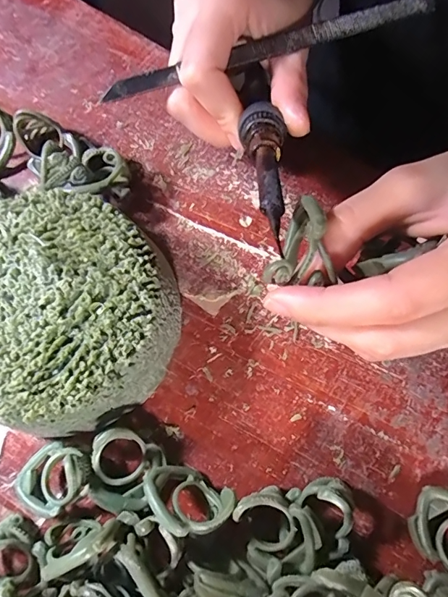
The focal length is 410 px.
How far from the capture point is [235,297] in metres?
0.214

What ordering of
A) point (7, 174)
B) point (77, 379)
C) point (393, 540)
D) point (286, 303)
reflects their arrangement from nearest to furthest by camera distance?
point (286, 303)
point (77, 379)
point (393, 540)
point (7, 174)

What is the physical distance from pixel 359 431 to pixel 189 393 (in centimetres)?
8.4

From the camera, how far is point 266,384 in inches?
7.91

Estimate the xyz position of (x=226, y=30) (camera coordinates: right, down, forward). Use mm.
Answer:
(1, -117, 178)

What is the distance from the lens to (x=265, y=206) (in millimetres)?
146

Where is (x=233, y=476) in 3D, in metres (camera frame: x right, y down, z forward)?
(0.004, 0.083, 0.190)

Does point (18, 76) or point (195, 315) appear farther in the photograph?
point (18, 76)

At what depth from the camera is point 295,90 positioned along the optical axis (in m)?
0.185

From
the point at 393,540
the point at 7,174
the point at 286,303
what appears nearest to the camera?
the point at 286,303

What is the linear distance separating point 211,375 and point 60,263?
0.088m

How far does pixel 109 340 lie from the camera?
0.541 ft

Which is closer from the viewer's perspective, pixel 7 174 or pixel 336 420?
pixel 336 420

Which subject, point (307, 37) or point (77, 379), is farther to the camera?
point (307, 37)

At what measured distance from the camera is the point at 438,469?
0.188m

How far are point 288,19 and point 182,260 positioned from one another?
0.129 metres

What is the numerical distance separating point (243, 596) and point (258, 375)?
89 mm

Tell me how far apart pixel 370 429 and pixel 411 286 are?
9.8 centimetres

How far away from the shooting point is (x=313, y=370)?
0.665ft

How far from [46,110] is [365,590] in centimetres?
28.8

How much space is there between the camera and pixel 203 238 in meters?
0.224

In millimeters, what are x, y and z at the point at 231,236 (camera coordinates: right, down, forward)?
(4, -34, 224)

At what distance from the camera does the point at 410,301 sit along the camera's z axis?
0.403ft
